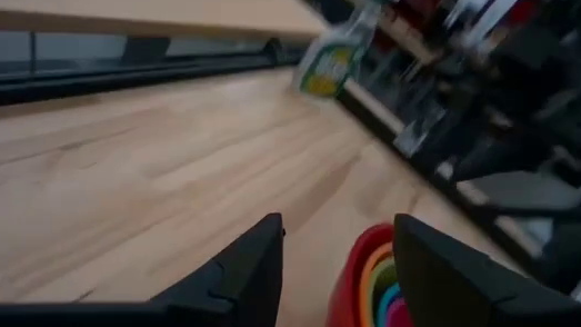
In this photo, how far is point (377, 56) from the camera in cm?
341.6

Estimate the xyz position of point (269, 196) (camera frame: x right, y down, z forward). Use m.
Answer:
(-0.026, 0.042, 0.461)

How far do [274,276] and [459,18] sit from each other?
3048 mm

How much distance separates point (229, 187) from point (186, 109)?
0.137 metres

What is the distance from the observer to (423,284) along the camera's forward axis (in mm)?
82

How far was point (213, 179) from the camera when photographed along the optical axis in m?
0.431

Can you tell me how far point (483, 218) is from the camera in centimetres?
74.8

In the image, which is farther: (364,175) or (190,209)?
(364,175)

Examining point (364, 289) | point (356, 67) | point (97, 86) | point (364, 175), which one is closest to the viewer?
point (364, 289)

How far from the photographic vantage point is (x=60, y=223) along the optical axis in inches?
11.90

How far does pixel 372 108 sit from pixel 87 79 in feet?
2.051

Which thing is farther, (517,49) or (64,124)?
(64,124)

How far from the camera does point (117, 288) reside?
288mm

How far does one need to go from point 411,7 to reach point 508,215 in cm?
312.2

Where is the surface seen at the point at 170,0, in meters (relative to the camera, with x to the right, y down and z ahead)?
(-0.201, -0.274, 0.622)

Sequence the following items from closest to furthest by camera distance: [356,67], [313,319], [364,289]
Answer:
[364,289], [313,319], [356,67]

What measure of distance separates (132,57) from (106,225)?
0.262 metres

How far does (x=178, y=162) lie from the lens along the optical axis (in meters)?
0.420

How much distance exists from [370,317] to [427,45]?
3.059 meters

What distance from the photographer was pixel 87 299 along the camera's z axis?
27.1 centimetres

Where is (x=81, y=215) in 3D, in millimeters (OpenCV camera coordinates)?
(-178, 44, 316)

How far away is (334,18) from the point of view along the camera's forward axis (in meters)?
3.027
